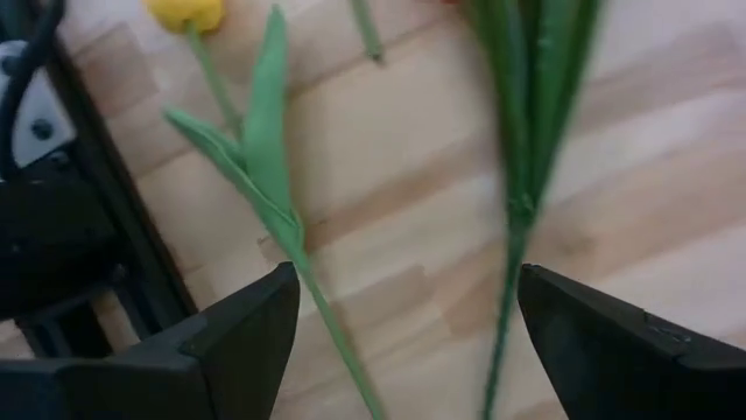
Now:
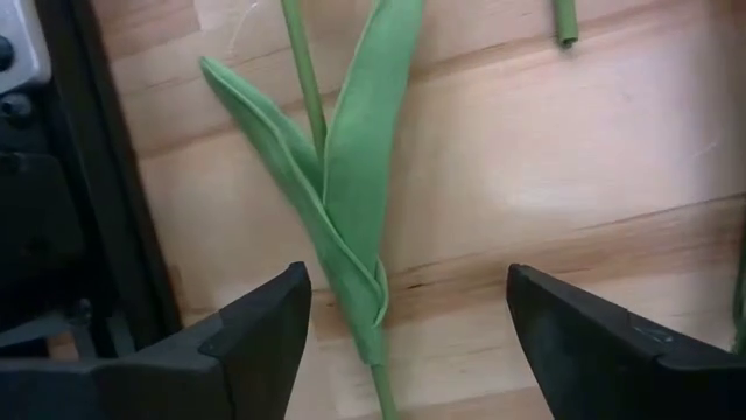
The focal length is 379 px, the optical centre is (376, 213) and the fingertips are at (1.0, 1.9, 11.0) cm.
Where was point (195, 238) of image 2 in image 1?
[180, 222]
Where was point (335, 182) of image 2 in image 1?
[253, 164]
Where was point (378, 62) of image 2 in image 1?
[264, 92]
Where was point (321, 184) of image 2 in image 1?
[246, 168]
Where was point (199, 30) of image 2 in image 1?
[159, 92]
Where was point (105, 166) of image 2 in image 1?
[115, 184]
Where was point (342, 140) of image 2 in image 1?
[251, 139]
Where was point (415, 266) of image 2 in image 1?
[320, 208]
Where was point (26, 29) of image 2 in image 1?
[58, 113]
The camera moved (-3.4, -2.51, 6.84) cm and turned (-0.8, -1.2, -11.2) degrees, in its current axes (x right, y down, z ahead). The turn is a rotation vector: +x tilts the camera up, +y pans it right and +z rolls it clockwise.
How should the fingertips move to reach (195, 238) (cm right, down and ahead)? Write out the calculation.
In image 1: (180, 222)
Lens distortion: small
Corrected for the turn = (180, 222) rotated by (0.8, 1.2, 11.2) degrees = (192, 180)
Parallax in y = 180 − 238 = -58 px
Pixels from centre = 180 − 213 = -33 px
Depth = (focal length × move down − pixels from centre × move ahead) ÷ parallax = (379 × (-2.51) − (-33) × 6.84) ÷ (-58) = (-951.29 − (-225.72)) ÷ (-58) = -725.57 ÷ (-58) = 12.5 cm
Right of the camera = (x − centre x) × depth ÷ focal length = (195 − 376) × 12.5 ÷ 379 = -6.0 cm
Down from the camera = (y − centre y) × depth ÷ focal length = (238 − 213) × 12.5 ÷ 379 = 0.8 cm
From the fingertips = (right, down, depth) − fingertips = (-6.0, 0.8, 12.5) − (1.0, 1.9, 11.0) = (-7.0, -1.1, 1.5) cm
If I closed now, would that point be between the fingertips? no
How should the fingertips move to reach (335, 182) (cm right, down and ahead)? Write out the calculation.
In image 1: (253, 164)
Lens distortion: small
Corrected for the turn = (253, 164) rotated by (0.8, 1.2, 11.2) degrees = (274, 137)
Parallax in x = 274 − 335 = -61 px
Pixels from centre = 274 − 376 = -102 px
Depth = (focal length × move right − pixels from centre × move ahead) ÷ parallax = (379 × (-3.4) − (-102) × 6.84) ÷ (-61) = (-1288.6 − (-697.68)) ÷ (-61) = -590.92 ÷ (-61) = 9.7 cm
Right of the camera = (x − centre x) × depth ÷ focal length = (335 − 376) × 9.7 ÷ 379 = -1.0 cm
Down from the camera = (y − centre y) × depth ÷ focal length = (182 − 213) × 9.7 ÷ 379 = -0.8 cm
From the fingertips = (right, down, depth) − fingertips = (-1.0, -0.8, 9.7) − (1.0, 1.9, 11.0) = (-2.0, -2.7, -1.3) cm
If I closed now, would that point be between the fingertips? no
